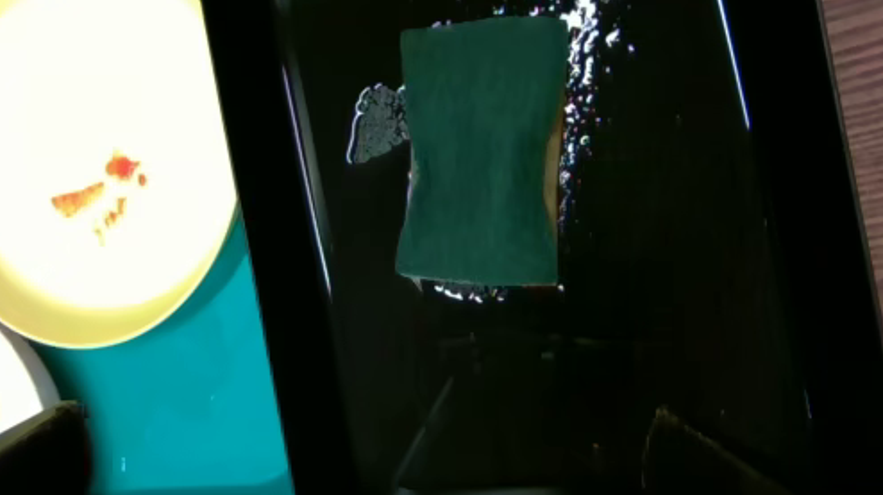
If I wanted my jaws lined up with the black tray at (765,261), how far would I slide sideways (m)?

Best guess: 0.137 metres right.

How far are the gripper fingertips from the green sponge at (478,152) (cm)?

The fingertips are 12.7 centimetres from the green sponge at (478,152).

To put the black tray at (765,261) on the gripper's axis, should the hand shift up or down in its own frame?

In the tool frame, pointing straight at the black tray at (765,261) requires the gripper to move down.

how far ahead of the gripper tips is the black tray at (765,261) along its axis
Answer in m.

The black tray at (765,261): 0.103 metres.

